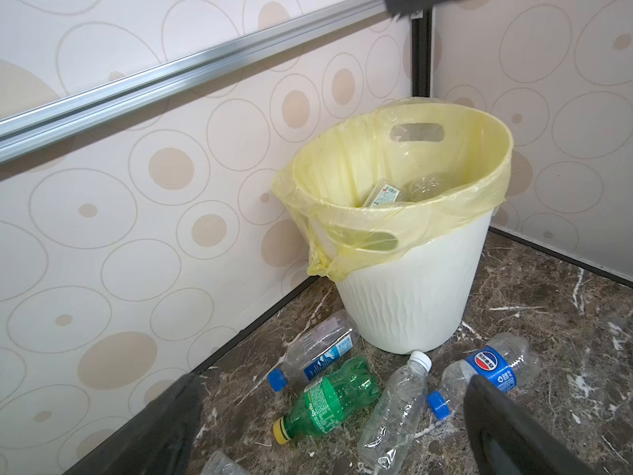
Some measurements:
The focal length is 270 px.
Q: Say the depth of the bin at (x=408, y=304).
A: Estimated at 34 centimeters.
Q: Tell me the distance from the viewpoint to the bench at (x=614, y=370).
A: 34 centimeters, roughly.
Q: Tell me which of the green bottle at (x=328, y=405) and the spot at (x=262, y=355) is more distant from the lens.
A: The spot at (x=262, y=355) is further away.
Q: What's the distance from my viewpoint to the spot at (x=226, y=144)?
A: Close to 43 centimeters.
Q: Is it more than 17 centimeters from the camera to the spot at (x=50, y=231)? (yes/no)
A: Yes
